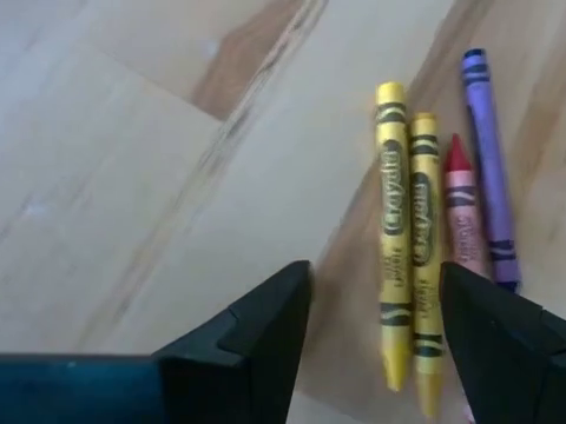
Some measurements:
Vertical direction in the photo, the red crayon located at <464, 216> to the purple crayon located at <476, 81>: up.
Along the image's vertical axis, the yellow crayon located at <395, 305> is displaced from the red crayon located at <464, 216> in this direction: down.
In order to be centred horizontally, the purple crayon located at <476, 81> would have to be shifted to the left.
